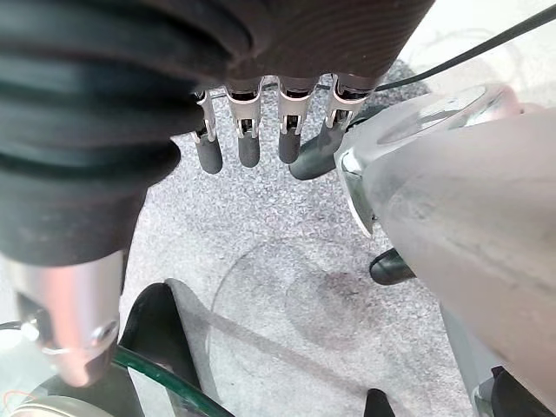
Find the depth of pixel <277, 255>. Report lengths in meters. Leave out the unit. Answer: 0.634
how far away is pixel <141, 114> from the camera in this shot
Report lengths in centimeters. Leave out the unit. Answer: 4.7
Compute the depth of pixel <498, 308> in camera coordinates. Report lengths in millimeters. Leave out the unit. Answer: 79
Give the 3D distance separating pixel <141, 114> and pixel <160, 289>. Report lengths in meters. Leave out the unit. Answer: 0.747
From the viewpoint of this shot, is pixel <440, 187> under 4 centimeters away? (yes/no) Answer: No.
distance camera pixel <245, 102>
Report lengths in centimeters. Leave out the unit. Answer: 12.0
